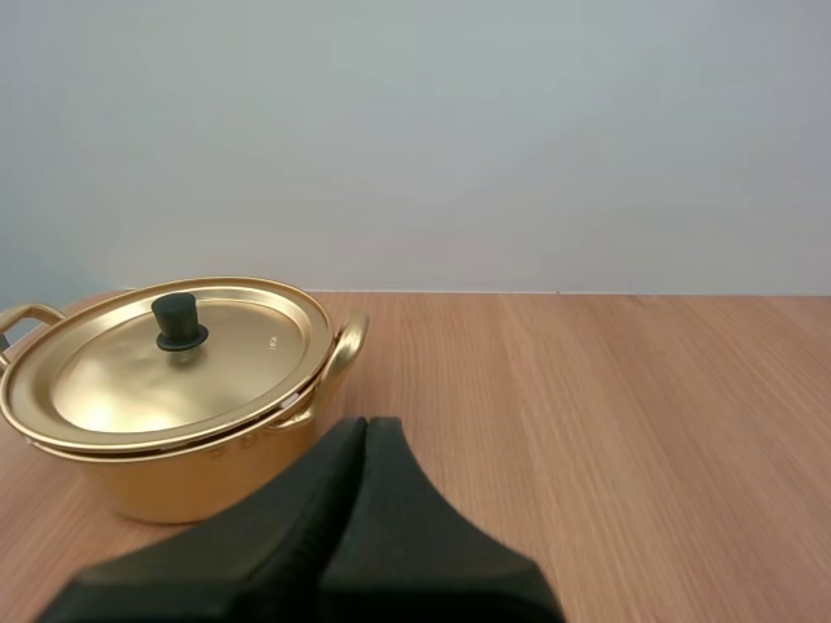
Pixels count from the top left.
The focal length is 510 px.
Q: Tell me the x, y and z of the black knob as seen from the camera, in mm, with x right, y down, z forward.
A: (-130, 0, 261)
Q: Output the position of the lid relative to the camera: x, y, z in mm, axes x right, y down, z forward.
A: (-134, 29, 258)
